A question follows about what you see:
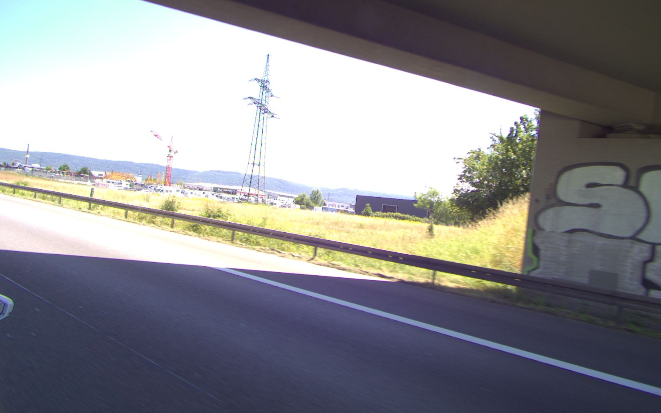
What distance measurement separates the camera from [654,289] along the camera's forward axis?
932 centimetres

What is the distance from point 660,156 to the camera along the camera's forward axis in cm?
942

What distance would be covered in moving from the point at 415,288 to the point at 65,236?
9790 millimetres

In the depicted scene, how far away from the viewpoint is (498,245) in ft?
42.0

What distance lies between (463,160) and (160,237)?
2343 cm

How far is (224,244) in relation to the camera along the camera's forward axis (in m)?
12.8

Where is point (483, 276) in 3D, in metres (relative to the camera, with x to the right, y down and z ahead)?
(3.85, 1.50, 8.62)

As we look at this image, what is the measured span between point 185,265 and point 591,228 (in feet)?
37.1

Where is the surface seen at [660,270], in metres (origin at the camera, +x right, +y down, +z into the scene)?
(9.01, 1.44, 9.31)

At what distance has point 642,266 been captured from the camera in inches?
374

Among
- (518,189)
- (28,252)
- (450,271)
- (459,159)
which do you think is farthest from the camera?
(459,159)

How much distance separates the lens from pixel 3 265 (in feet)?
18.5

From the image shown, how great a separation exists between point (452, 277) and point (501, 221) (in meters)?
6.38

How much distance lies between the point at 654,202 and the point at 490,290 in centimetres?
498

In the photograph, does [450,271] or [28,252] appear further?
[450,271]

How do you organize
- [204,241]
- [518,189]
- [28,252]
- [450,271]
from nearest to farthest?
[28,252] < [450,271] < [204,241] < [518,189]

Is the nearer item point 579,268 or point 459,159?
point 579,268

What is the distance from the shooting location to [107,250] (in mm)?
8285

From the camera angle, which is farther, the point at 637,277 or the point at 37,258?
the point at 637,277

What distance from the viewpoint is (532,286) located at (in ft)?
26.5

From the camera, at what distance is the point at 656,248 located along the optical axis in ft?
30.6

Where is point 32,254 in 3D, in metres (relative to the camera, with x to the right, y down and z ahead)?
(-5.97, 0.74, 6.77)

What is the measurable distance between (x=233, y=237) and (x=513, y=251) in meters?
10.7
